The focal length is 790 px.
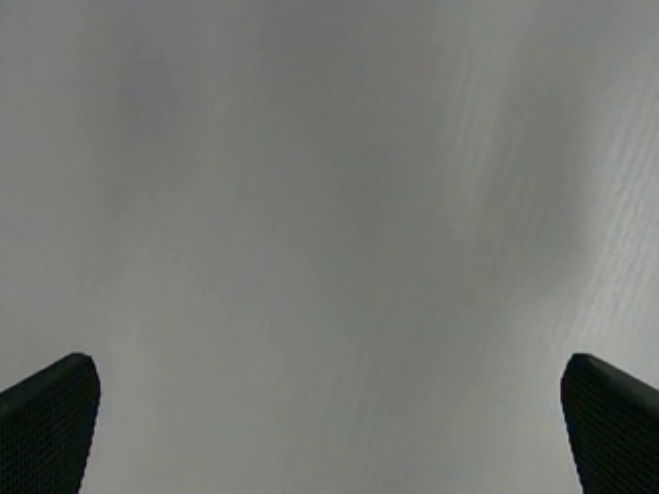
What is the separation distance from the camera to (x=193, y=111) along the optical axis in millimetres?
246

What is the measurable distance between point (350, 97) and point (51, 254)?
113mm

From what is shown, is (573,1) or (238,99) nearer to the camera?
(573,1)

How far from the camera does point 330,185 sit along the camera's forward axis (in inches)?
9.52

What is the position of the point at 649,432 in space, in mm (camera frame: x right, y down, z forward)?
(47, 27, 112)

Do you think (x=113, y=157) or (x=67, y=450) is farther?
(x=113, y=157)

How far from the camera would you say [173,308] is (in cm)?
26.0

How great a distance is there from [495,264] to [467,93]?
0.051m

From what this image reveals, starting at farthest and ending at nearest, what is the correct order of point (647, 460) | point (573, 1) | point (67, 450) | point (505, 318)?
point (505, 318)
point (573, 1)
point (67, 450)
point (647, 460)

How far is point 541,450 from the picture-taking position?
0.805 feet

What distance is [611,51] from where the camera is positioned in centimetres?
21.8

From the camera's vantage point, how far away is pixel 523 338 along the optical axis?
23.9 centimetres

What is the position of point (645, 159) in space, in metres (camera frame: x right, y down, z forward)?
(0.090, -0.025, 0.222)

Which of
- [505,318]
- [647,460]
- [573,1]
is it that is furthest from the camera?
[505,318]

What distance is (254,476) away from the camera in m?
0.267

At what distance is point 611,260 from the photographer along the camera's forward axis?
0.229 meters

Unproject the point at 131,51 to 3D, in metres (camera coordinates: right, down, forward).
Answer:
(-0.061, -0.060, 0.246)

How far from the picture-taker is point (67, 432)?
0.439 feet

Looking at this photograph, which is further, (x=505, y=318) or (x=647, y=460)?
(x=505, y=318)

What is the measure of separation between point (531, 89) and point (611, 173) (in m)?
0.033

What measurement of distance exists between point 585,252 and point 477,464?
0.252ft

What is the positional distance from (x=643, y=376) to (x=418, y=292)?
7.2 centimetres

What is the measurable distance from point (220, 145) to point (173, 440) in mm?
103
